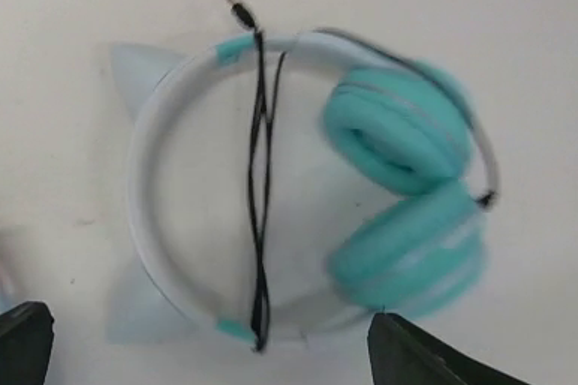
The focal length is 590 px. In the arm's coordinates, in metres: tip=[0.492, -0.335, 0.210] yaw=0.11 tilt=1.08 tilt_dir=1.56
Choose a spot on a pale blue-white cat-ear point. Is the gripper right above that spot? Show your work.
Pale blue-white cat-ear point: pixel (138, 65)
Where the gripper would land: (146, 344)
Offset right in the picture ≈ -0.011 m
Offset up in the picture ≈ 0.164 m
Picture right, in the arm's axes = (cos(yaw), sin(yaw)) = (cos(0.11), sin(0.11)) = (0.994, 0.110)
Picture up, in the arm's axes = (-sin(yaw), cos(yaw)) = (-0.110, 0.994)
Move = offset right × picture right + offset up × picture up = -0.011 × (0.994, 0.110) + 0.164 × (-0.110, 0.994) = (-0.029, 0.162) m
New position = tip + move = (0.492, -0.335) + (-0.029, 0.162) = (0.463, -0.173) m
Distance to move = √((-0.029)² + 0.162²) = 0.165 m
Lined up (within 0.02 m)? 0.165 ≥ 0.02, so no
